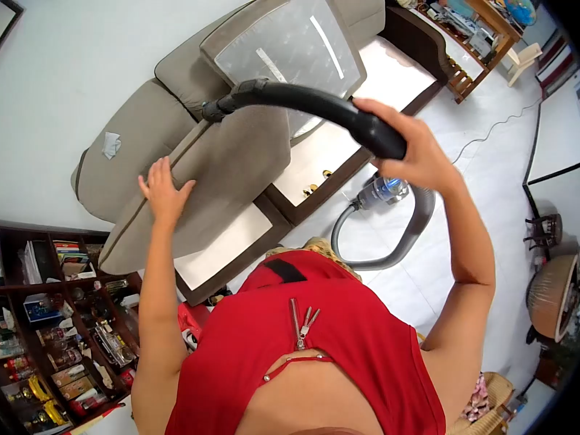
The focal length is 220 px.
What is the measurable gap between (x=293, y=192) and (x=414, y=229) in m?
0.829

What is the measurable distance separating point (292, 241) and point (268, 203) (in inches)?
10.42

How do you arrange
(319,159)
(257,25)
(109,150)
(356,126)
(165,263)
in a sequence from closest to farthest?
(356,126) < (165,263) < (257,25) < (109,150) < (319,159)

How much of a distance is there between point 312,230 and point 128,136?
1.151m

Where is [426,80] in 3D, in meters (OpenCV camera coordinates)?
(1.047, -0.980, 1.183)

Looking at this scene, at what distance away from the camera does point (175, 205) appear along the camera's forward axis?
0.452m

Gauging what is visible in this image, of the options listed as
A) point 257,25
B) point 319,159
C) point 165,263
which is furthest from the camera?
point 319,159

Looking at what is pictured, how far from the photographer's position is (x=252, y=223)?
3.929 ft

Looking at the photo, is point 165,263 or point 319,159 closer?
point 165,263

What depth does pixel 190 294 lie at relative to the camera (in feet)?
3.942

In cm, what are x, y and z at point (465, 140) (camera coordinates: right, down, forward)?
(158.1, -64.2, 143.0)

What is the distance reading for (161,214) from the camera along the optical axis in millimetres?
423

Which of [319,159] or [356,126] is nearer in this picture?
[356,126]

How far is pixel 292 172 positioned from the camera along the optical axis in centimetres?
124.9

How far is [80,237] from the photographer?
1.094 meters

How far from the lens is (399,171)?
0.243 meters

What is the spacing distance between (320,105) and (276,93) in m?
0.056

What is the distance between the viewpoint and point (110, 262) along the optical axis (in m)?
0.495

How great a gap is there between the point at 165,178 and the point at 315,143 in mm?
980

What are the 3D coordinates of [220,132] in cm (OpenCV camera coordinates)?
(-15.7, -19.4, 46.7)

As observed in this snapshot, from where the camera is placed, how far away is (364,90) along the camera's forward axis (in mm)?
1215

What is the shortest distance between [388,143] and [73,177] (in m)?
1.395
